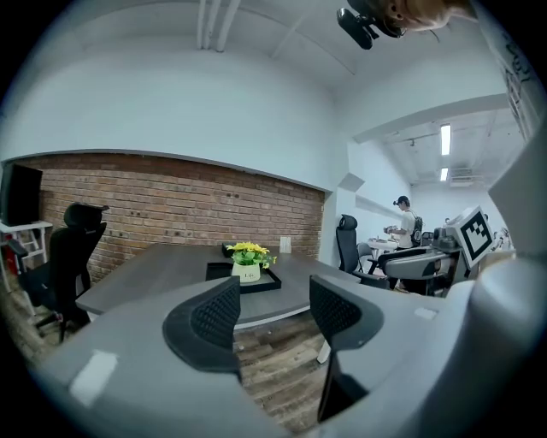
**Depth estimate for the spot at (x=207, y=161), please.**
86.1 cm

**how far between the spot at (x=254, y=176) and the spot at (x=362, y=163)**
138.4 cm

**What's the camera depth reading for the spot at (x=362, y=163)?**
141.1 cm

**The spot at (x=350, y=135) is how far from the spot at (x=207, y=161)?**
164.4 cm

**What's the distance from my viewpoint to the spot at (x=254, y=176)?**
114.0 cm

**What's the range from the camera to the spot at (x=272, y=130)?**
105.9 cm

